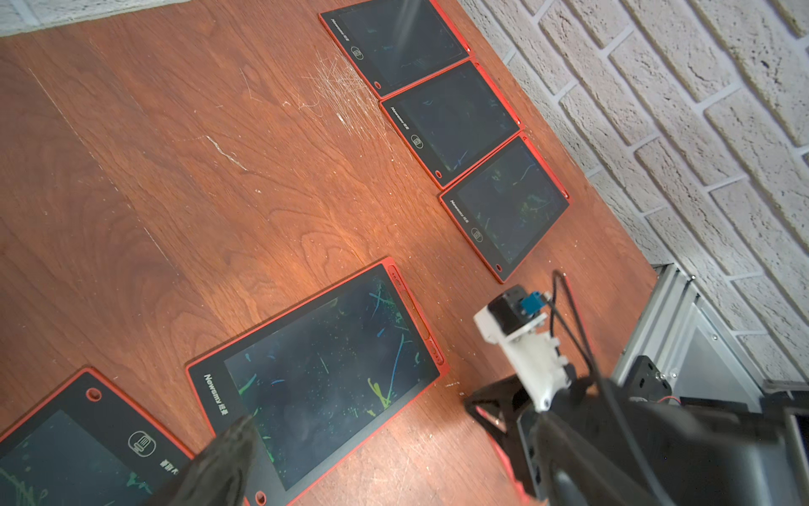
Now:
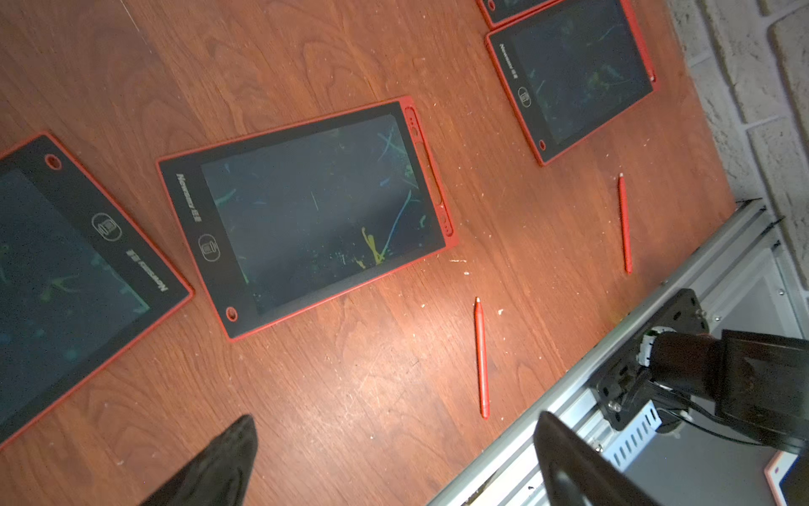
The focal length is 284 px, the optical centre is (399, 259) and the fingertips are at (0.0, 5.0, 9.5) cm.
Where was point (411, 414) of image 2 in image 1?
out of view
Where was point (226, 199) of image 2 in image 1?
[248, 386]
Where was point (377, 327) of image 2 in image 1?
[394, 469]
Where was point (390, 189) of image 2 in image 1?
[386, 338]
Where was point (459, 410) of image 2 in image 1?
out of view
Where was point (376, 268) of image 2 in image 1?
[385, 412]
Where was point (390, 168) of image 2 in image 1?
[384, 320]
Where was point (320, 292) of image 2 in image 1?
[339, 450]
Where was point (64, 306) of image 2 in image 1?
out of view
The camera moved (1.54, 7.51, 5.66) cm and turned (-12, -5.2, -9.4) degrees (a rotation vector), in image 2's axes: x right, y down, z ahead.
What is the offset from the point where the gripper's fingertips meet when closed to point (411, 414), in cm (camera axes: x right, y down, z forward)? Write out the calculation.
Match in image 1: out of view, so can't triangulate
Estimated depth ≈ 27.5 cm
Right of the camera ≈ 1.1 cm
Down from the camera ≈ 14.0 cm
From the fingertips = (right, down, depth) - fingertips = (1.1, 14.0, 27.5) - (0.0, 5.0, 9.5) = (1.1, 9.0, 18.0) cm
Would closing now pinch that exact spot? no
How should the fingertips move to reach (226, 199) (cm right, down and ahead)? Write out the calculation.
Match in image 1: (248, 386)
Lens distortion: small, but non-square pixels can throw off triangulation
Estimated depth ≈ 23.1 cm
Right of the camera ≈ -14.1 cm
Down from the camera ≈ -4.6 cm
From the fingertips = (right, down, depth) - fingertips = (-14.1, -4.6, 23.1) - (0.0, 5.0, 9.5) = (-14.1, -9.6, 13.6) cm
Would closing now pinch that exact spot? no
